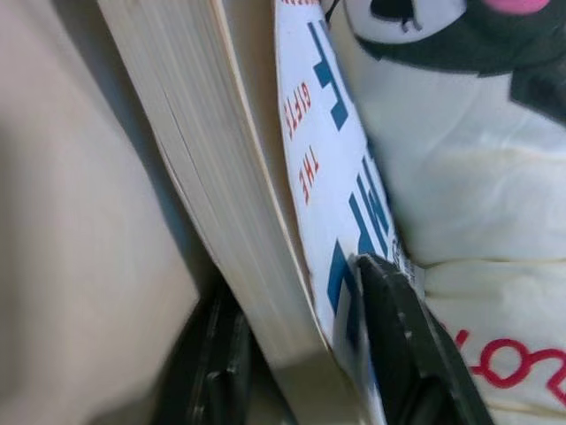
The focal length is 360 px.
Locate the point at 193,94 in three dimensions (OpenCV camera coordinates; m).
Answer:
(-0.016, -0.021, 0.063)

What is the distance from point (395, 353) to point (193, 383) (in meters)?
0.04

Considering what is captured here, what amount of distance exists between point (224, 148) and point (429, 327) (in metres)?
0.05

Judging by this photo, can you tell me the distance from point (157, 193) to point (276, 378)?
0.05m

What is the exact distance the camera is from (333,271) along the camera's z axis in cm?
9.1

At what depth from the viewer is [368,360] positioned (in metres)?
0.10

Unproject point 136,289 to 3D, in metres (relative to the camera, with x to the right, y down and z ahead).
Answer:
(-0.028, 0.015, 0.068)

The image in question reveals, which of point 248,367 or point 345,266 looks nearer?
point 248,367

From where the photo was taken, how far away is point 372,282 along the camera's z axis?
0.09 meters

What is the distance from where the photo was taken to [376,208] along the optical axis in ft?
0.48

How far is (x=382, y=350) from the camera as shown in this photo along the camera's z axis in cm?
8.1

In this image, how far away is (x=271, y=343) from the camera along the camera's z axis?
0.08 metres

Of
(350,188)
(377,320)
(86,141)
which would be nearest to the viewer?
(86,141)

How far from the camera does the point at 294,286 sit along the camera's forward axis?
73mm

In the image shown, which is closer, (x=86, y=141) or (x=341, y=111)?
(x=86, y=141)

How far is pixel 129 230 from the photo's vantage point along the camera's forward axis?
0.221 feet

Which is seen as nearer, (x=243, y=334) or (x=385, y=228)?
(x=243, y=334)

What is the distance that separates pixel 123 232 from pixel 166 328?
0.02 m

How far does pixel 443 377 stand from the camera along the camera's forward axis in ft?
0.21

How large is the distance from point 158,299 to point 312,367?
3.7cm

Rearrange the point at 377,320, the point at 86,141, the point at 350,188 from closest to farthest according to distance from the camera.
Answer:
the point at 86,141 → the point at 377,320 → the point at 350,188

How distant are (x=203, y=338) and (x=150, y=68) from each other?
52 mm

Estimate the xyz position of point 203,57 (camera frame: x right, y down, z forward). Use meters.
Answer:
(-0.014, -0.026, 0.060)
